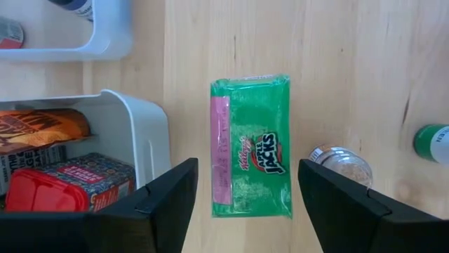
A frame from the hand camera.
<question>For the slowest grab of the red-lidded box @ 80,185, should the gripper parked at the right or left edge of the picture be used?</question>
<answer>right</answer>
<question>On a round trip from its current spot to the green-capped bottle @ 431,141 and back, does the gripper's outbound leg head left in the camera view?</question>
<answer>no</answer>
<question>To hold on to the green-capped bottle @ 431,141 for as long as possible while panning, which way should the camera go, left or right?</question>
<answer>right</answer>
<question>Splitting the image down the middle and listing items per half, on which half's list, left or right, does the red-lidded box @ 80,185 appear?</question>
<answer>left</answer>
